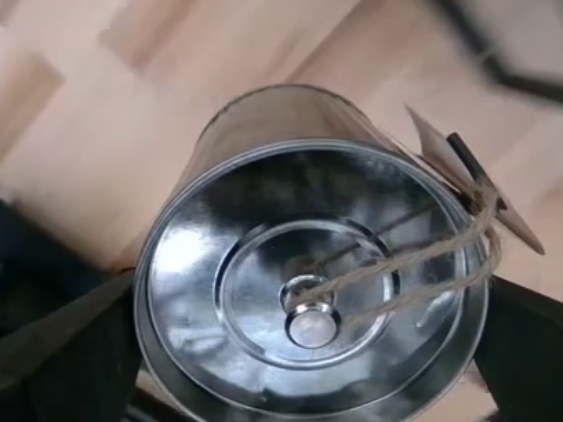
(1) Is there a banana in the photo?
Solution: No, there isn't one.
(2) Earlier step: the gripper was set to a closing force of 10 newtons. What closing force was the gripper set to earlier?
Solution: The gripper was set to a closing force of 10 newtons.
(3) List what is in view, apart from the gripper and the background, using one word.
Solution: Canister
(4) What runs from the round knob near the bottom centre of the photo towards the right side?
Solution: Natural-coloured twine
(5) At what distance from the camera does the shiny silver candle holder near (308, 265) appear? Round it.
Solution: 0.09 m
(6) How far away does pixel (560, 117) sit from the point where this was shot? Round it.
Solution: 0.30 m
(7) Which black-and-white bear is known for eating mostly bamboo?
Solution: The giant panda is known for eating mostly bamboo.
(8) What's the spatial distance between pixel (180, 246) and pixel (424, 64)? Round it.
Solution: 0.24 m
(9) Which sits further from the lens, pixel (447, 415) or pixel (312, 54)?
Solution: Pixel (447, 415)
